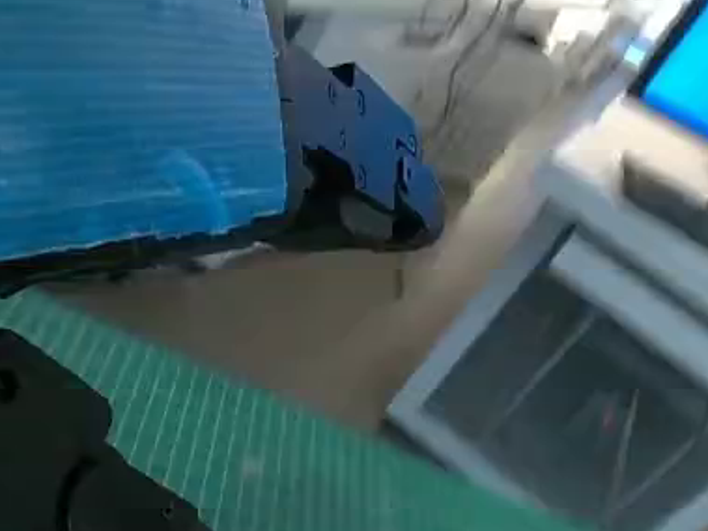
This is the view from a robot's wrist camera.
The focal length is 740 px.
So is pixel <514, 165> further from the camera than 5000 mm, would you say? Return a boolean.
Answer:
False
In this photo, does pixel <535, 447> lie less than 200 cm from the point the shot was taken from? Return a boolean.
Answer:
True
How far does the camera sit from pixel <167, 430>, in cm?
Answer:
About 37.0 cm.
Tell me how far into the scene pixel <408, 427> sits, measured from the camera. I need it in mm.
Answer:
About 1582 mm.
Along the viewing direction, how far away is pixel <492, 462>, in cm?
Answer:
About 149.6 cm.
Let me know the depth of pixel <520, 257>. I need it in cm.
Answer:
About 137.2 cm.
